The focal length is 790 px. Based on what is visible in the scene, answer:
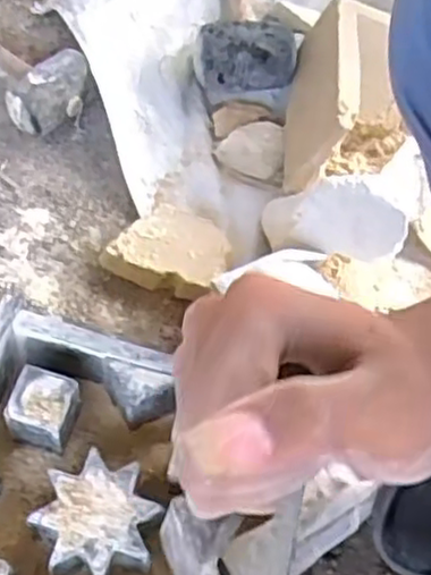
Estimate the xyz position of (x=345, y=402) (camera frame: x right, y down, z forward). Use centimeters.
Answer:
(3.5, 3.1, 22.4)

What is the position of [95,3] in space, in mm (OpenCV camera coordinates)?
(-126, -299, 808)

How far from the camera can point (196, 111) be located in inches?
32.66

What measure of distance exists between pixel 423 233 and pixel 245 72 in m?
0.24

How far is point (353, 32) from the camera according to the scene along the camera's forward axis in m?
0.76

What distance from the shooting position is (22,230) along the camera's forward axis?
726 millimetres

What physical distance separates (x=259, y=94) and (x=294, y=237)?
8.12 inches

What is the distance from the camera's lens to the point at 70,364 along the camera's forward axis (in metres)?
0.56

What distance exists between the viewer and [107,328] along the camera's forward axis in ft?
2.27

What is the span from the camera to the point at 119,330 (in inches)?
27.17

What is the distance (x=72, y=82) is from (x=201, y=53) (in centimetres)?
14.1

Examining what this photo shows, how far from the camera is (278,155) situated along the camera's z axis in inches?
31.04

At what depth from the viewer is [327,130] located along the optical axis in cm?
69.9

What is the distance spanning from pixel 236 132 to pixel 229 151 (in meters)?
0.02

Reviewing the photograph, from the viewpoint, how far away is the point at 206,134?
0.81m

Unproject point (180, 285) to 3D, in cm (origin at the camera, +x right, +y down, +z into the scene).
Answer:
(-3.2, -0.3, 70.1)
